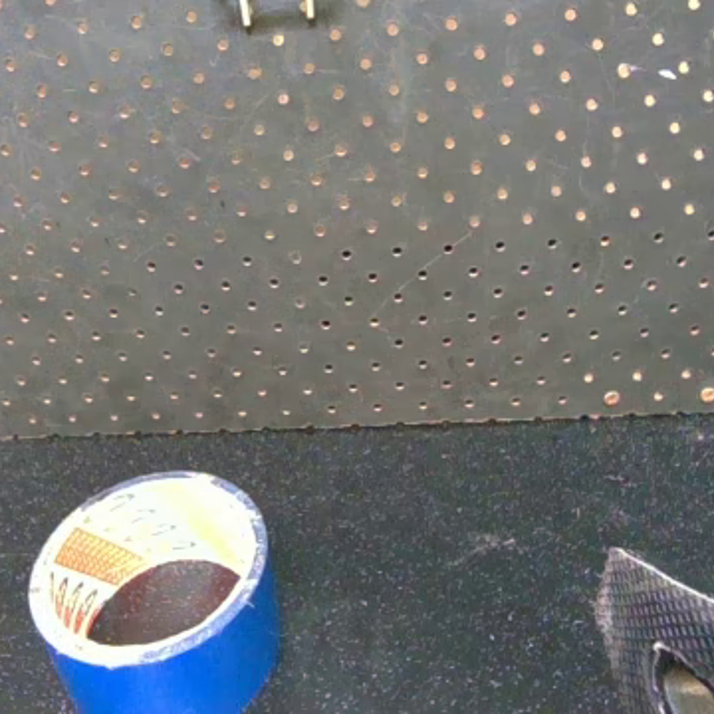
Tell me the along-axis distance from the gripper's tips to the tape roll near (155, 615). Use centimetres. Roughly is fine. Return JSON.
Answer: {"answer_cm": 12}
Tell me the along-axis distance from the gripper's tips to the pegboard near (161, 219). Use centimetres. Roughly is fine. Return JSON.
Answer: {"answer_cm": 25}
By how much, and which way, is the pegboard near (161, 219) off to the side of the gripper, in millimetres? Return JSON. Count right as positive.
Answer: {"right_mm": -74}
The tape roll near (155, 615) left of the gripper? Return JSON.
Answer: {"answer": true}
